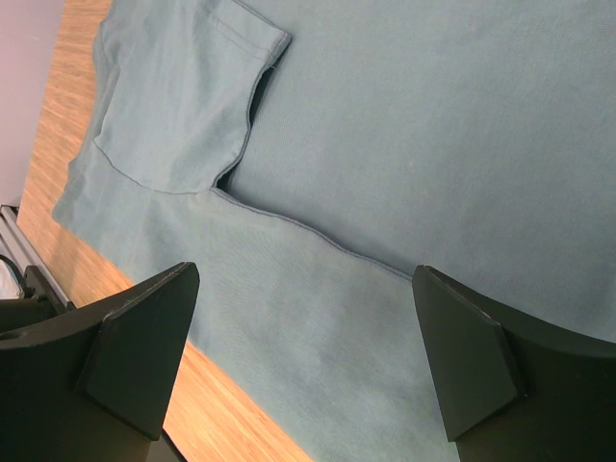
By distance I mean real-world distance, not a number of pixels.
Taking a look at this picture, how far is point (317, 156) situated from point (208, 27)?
16.0 centimetres

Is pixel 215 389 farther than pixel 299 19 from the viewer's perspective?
Yes

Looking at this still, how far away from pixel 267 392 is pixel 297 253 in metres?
0.087

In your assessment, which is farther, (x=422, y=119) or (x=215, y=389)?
(x=215, y=389)

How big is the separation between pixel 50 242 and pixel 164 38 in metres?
0.308

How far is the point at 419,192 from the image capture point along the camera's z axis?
179mm

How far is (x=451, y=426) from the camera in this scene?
11.1 centimetres

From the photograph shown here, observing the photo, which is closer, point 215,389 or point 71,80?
point 215,389

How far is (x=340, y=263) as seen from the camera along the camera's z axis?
8.01 inches

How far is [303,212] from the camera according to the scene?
0.223 meters

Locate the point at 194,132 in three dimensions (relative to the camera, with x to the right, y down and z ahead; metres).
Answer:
(-0.089, -0.077, 0.293)

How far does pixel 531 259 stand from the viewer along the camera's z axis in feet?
0.485

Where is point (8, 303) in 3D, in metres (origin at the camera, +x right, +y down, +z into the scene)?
(-0.324, 0.079, 0.401)

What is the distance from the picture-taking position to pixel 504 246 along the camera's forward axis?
15.4 cm

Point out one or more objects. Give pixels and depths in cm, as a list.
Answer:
- cloth [433, 144]: 17.6 cm
- sleeve [178, 96]: 31.5 cm

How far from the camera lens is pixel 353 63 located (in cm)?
20.9

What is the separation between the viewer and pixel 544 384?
6.7 cm

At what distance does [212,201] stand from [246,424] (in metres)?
0.153
